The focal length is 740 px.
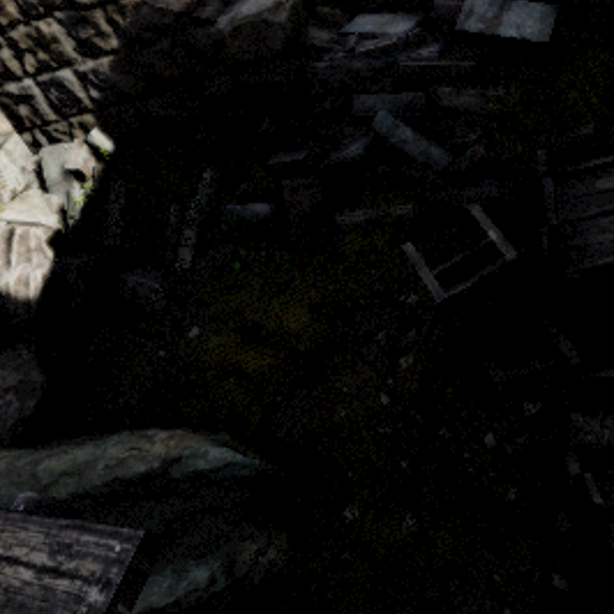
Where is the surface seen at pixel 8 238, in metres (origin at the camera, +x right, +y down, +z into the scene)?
(-2.61, -0.59, 6.59)

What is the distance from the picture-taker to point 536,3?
572cm

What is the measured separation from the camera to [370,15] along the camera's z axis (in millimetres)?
6627

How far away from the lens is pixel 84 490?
189 inches

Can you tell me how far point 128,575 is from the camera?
6.55 feet

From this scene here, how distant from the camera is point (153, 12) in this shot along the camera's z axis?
6509 mm

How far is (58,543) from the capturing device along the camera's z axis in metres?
2.14

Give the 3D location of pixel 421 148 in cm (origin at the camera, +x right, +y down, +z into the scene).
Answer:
(88, -120, 565)

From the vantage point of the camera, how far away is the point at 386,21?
6378mm

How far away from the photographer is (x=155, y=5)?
21.2 ft

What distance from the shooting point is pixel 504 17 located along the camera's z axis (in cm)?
574

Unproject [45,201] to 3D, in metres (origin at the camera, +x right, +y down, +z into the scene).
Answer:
(-2.69, -1.07, 7.74)

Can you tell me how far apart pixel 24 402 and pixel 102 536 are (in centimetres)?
432
